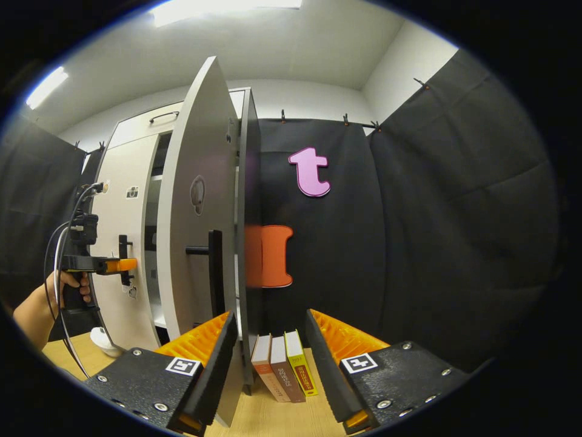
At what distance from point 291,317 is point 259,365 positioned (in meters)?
0.490

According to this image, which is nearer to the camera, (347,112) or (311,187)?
(311,187)

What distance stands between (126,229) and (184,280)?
32.6cm

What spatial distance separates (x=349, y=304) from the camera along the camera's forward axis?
32.66 inches

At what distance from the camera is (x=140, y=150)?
378 mm

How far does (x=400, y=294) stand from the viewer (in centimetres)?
77.5

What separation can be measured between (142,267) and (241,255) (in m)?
0.232

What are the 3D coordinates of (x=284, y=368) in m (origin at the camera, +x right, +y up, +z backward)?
(-0.001, -0.416, -0.341)

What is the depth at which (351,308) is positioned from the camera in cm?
82.4

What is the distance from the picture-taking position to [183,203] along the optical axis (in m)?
0.174

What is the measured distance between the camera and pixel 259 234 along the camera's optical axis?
72.3cm

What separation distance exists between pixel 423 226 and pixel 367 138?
689 millimetres

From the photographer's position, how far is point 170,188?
15.2 cm

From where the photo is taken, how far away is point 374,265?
0.865 metres

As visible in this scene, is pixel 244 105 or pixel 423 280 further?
pixel 423 280

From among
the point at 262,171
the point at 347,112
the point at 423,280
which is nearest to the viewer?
the point at 423,280

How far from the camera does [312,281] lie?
85.4 cm

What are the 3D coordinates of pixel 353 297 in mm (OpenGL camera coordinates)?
(314, -424, -838)

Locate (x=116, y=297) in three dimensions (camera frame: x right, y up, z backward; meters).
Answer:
(-0.431, -0.225, -0.297)

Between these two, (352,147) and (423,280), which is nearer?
(423,280)

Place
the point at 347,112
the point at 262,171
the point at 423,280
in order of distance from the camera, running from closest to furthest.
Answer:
the point at 423,280 → the point at 262,171 → the point at 347,112

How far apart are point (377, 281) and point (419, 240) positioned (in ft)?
0.994

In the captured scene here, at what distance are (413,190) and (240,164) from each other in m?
0.802
